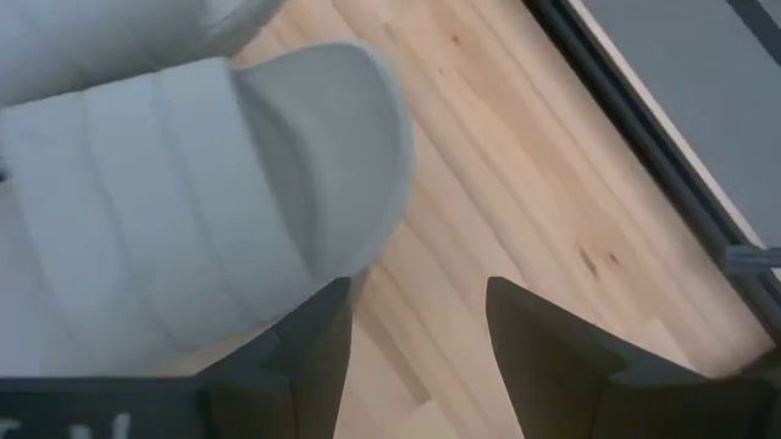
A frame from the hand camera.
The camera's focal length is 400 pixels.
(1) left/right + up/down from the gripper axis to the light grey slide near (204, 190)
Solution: You'd move 6.7 cm to the left and 2.2 cm up.
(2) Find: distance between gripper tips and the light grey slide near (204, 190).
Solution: 7.4 cm, roughly.
